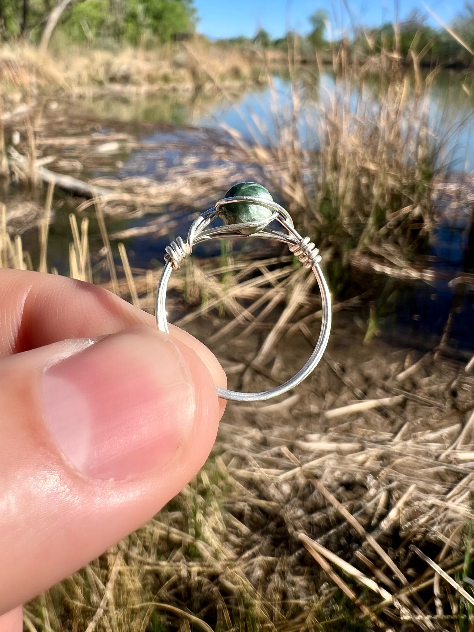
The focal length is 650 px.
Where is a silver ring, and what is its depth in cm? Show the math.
Pixel: (259, 233)
Opposite edges: (210, 208), (307, 375)
Apparent size = sqrt((307 - 210)^2 + (375 - 208)^2) = 193 px
Physical size: about 2.2 cm
Distance from the camera = focal length * physical size / apparent size = 650 * 2.2 / 193 = 7.4 cm
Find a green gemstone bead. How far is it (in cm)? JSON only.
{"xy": [246, 207], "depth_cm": 6.8}
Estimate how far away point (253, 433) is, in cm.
10.0
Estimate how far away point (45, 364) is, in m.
0.060
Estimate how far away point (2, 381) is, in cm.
5.6
